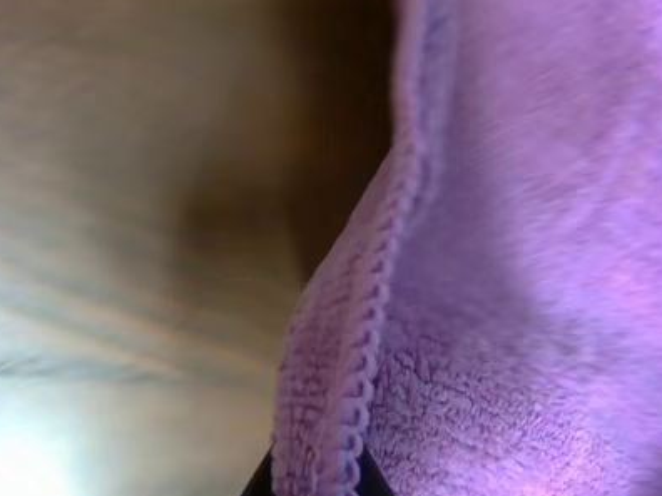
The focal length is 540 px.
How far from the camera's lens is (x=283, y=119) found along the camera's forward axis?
0.532ft

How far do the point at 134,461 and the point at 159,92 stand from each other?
10.7cm

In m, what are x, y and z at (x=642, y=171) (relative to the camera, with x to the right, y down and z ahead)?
(0.102, -0.025, 0.181)

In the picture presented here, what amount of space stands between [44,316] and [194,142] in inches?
2.49

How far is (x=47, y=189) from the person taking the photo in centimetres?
14.2

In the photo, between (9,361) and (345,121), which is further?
(345,121)

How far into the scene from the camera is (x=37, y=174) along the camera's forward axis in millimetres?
140

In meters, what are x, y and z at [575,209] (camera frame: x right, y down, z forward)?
(0.076, -0.012, 0.170)

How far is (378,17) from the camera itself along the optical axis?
16.9 centimetres

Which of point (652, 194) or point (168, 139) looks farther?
point (652, 194)

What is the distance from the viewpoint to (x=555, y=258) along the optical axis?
0.17 metres

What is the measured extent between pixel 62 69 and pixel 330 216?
85mm

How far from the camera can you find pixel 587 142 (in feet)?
0.56

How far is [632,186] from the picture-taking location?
180 mm

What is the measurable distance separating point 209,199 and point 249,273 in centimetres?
2.5

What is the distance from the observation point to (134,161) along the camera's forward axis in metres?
0.15

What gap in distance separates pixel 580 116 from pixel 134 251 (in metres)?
0.14

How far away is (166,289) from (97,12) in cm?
7.7

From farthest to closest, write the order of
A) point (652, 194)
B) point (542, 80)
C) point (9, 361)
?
point (652, 194), point (542, 80), point (9, 361)

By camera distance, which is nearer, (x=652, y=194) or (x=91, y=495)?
(x=91, y=495)

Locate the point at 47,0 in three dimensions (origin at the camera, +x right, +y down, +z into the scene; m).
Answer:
(-0.073, -0.064, 0.138)

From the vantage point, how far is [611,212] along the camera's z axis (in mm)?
177

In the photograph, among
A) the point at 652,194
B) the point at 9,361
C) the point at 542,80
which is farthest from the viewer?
the point at 652,194
